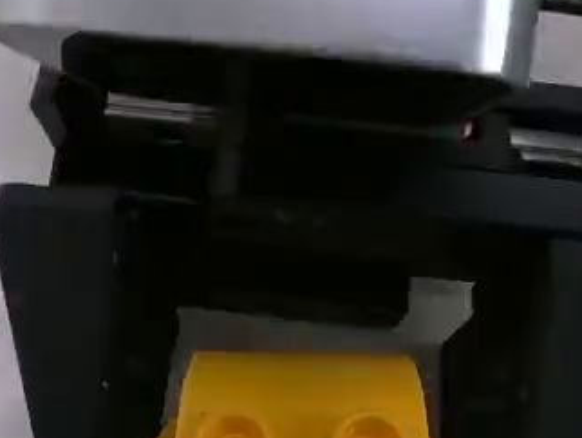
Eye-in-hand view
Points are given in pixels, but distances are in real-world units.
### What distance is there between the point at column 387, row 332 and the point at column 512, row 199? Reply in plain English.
approx 72 mm

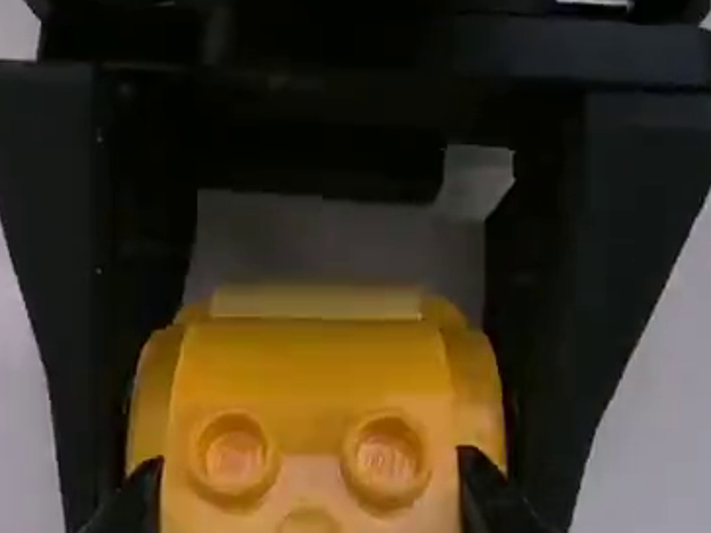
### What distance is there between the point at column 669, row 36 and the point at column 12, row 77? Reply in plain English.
approx 82 mm

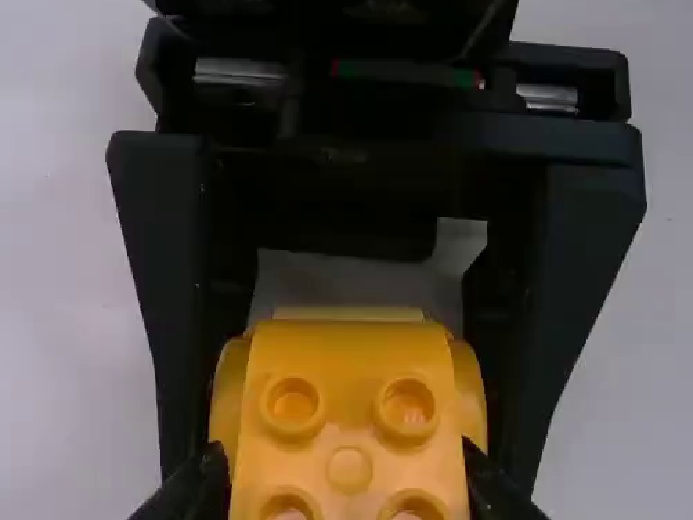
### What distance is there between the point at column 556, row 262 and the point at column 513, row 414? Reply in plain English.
approx 30 mm

